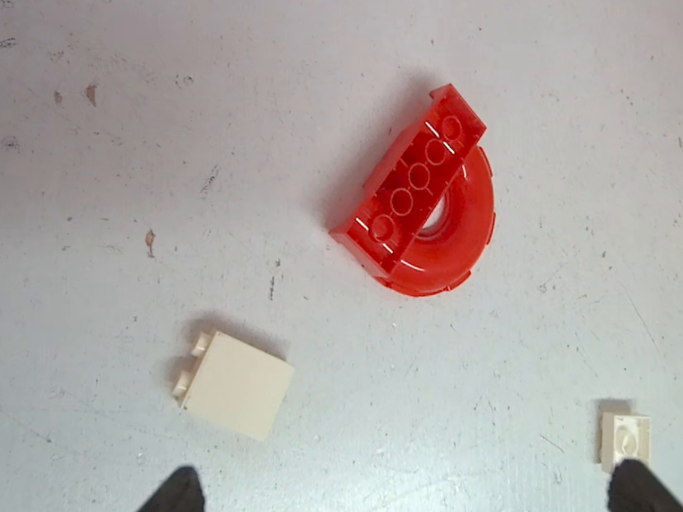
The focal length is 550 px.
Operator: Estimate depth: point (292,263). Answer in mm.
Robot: 270 millimetres.
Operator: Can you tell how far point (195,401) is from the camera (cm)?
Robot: It's 24.0 centimetres away.
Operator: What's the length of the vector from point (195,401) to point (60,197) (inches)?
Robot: The distance is about 3.7 inches.
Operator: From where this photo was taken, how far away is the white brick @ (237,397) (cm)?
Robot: 24.5 centimetres.
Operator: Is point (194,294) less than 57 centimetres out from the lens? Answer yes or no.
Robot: yes
